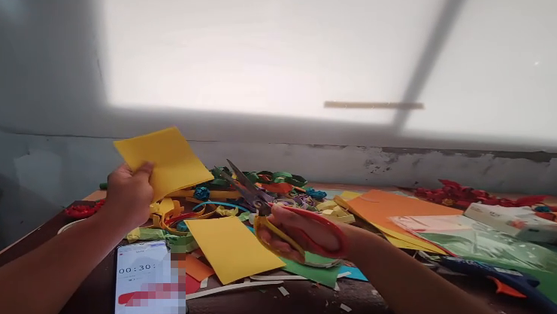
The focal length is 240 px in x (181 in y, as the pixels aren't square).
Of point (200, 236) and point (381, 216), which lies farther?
point (381, 216)

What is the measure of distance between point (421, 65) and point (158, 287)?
0.939 metres

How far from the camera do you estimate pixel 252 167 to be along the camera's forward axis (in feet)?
2.814

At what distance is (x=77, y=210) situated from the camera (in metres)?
0.348

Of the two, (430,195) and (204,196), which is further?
(430,195)

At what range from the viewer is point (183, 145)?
1.167ft

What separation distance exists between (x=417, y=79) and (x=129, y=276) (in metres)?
0.938

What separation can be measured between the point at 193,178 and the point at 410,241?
1.340ft

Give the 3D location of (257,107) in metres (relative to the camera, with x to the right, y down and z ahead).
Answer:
(-0.067, -0.196, 0.743)

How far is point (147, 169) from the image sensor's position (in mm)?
317

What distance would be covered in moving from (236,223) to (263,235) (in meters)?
0.099

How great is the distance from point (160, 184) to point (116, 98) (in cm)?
51.9

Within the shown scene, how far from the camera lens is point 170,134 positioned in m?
0.349

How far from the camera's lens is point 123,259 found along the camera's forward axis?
0.266 m

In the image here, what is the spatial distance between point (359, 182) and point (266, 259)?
70.2 cm

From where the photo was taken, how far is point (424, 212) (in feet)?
2.083

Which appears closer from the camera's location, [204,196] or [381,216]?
[204,196]

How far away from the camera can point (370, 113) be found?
32.70 inches

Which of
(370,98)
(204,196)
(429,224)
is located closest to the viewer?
(204,196)

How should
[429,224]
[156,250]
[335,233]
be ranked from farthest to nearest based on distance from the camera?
[429,224] → [156,250] → [335,233]

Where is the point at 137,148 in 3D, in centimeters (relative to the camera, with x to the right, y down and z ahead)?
(-21.0, -1.9, 32.1)

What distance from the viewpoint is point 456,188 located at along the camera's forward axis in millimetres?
802

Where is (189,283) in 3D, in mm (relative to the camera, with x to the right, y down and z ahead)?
(-108, 209, 258)
